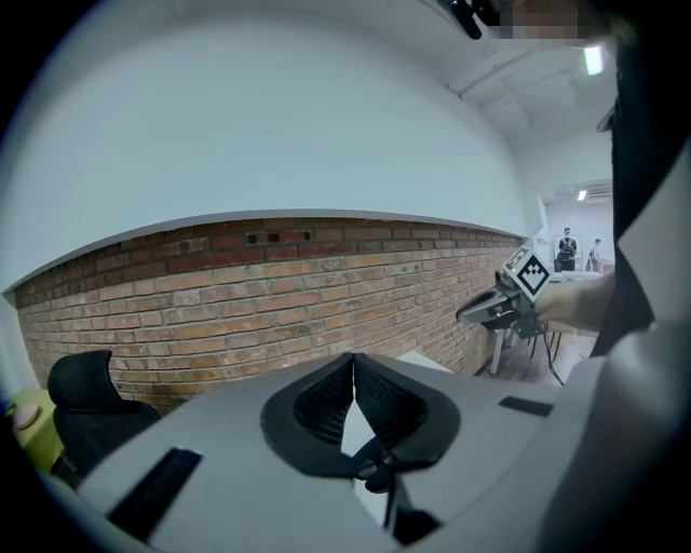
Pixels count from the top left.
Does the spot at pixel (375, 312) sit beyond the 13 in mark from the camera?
yes
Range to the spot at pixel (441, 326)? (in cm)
In camera coordinates, the spot at pixel (441, 326) has a depth of 92.8 cm.
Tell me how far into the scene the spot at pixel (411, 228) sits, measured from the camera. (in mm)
The spot at pixel (411, 228) is at a depth of 796 mm.
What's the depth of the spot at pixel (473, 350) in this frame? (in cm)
Looking through the camera, the spot at pixel (473, 350) is about 117.9 cm away.
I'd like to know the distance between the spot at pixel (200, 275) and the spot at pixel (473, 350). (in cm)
distance from the spot at pixel (200, 275) to the spot at pixel (473, 350) is roughly 191.4 cm
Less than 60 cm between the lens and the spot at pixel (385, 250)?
no
